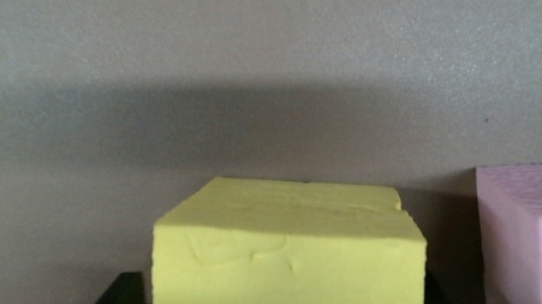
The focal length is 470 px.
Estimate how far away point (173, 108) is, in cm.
16.6
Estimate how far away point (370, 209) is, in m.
0.127
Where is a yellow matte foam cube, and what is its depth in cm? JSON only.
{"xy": [289, 282], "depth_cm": 10.2}
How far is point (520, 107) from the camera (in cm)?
15.4
